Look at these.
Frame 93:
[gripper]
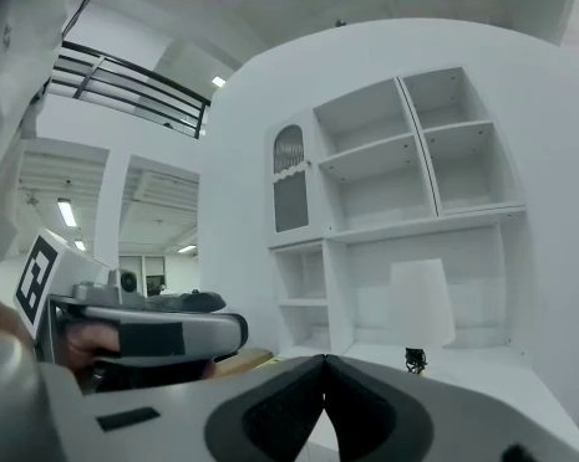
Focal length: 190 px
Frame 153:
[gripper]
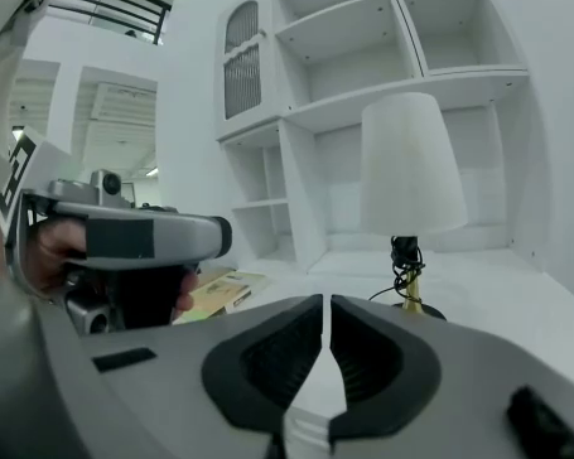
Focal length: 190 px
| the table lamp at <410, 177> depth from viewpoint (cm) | 17.8 |
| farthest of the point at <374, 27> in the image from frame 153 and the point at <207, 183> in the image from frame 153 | point at <207, 183> in the image from frame 153 |
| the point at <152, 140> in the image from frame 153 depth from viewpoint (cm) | 336.6 |
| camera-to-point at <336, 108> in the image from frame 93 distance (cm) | 85.8 |
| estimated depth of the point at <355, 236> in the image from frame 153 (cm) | 71.8 |
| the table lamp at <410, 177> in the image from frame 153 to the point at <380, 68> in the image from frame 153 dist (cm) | 67.0 |
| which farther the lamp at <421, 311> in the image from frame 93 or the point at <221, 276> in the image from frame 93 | point at <221, 276> in the image from frame 93 |
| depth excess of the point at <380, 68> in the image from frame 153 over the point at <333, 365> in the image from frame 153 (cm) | 22.4 |
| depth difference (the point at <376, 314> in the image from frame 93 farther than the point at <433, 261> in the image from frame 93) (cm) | 45.8 |
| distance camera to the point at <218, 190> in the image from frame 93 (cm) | 180.0 |
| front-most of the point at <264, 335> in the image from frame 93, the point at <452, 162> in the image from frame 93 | point at <452, 162> in the image from frame 93 |
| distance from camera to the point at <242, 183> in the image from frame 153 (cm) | 76.9 |
